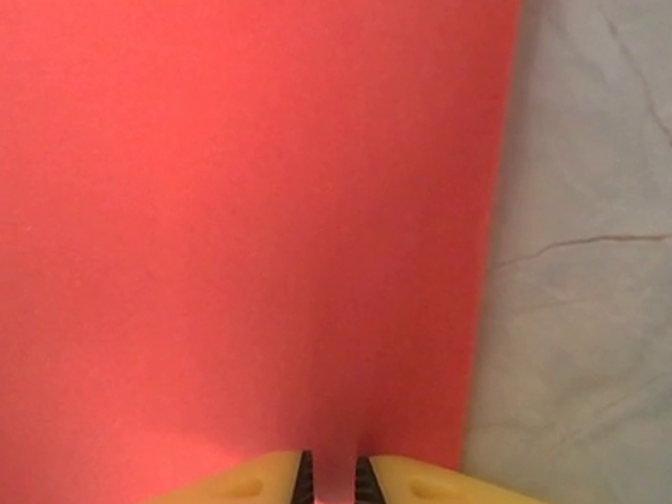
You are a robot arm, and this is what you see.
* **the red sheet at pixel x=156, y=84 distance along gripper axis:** 0.009 metres
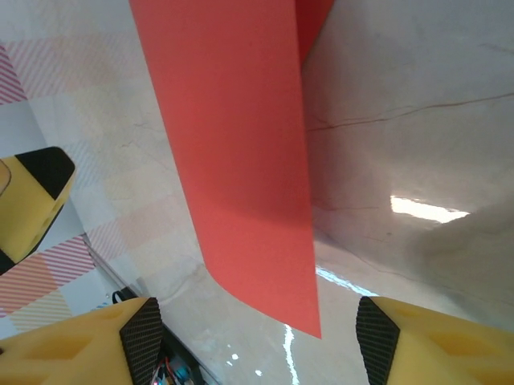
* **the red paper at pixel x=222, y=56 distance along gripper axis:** 0.050 metres
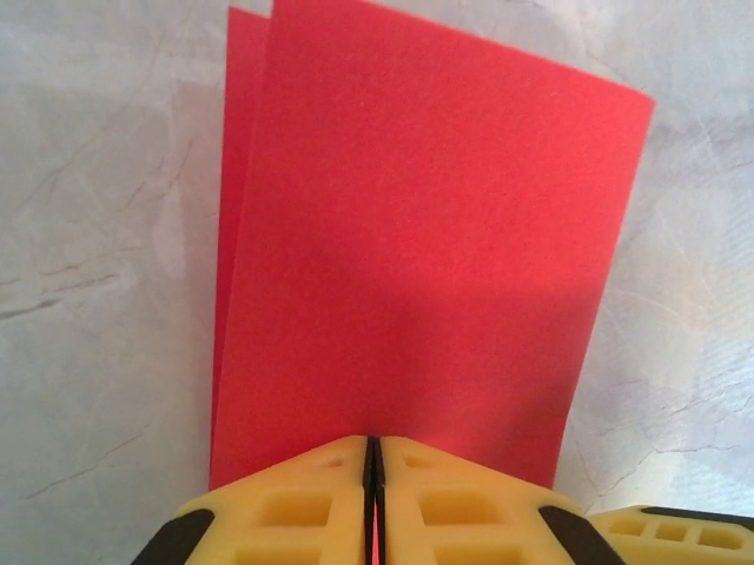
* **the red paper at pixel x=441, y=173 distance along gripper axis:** 0.019 metres
